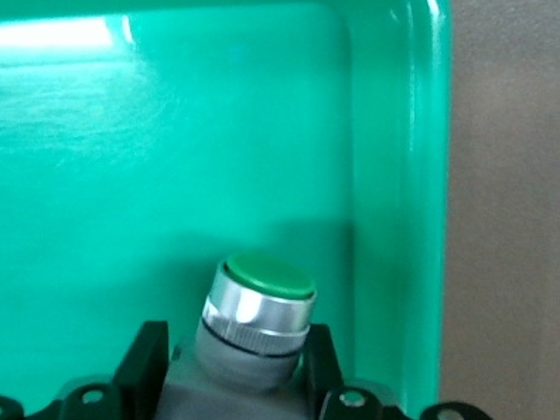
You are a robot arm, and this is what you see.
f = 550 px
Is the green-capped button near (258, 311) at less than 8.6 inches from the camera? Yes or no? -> yes
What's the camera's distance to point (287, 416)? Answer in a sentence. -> Measured from the camera, point (287, 416) is 5.4 inches away.
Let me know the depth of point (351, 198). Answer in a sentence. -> Point (351, 198) has a depth from the camera of 6.7 inches.
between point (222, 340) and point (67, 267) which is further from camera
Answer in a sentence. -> Of point (222, 340) and point (67, 267), the more distant from the viewpoint is point (67, 267).
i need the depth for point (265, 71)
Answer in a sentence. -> In camera coordinates, point (265, 71) has a depth of 6.2 inches.
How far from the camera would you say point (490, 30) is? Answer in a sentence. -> Looking through the camera, point (490, 30) is about 6.1 inches away.
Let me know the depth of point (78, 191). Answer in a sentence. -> Point (78, 191) sits 6.6 inches from the camera.
